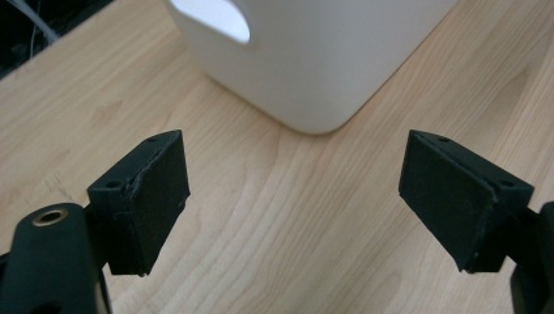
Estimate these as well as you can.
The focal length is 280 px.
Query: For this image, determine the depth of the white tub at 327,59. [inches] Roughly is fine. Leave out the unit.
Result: 6
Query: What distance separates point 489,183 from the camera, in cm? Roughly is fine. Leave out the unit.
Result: 7
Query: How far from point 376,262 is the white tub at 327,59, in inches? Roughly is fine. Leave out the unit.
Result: 5
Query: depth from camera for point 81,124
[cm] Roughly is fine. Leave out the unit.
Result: 28
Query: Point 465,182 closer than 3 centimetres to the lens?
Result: No
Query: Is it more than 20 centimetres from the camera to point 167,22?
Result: Yes
